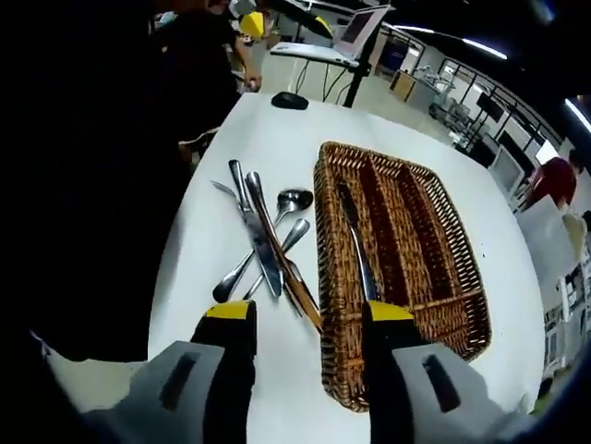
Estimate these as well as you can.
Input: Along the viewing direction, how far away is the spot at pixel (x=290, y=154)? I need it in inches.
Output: 13.4 inches
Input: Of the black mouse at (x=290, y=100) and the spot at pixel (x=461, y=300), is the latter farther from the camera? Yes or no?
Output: No
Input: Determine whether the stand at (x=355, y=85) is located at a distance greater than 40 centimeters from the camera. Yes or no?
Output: Yes
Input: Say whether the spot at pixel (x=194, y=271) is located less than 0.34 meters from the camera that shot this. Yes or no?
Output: Yes
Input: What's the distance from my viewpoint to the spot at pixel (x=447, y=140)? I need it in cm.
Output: 324.3 centimeters
